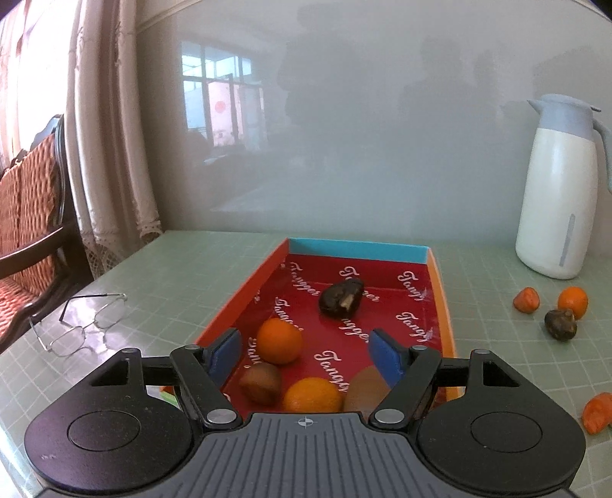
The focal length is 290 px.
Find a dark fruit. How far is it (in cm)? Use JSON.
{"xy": [339, 301], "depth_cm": 27.0}
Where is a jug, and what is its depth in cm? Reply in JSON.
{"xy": [547, 220], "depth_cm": 28.5}
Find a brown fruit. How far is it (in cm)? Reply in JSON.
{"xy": [260, 382], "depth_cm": 18.8}
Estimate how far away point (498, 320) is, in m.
0.254
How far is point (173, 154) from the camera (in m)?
0.559
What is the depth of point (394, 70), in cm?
36.8
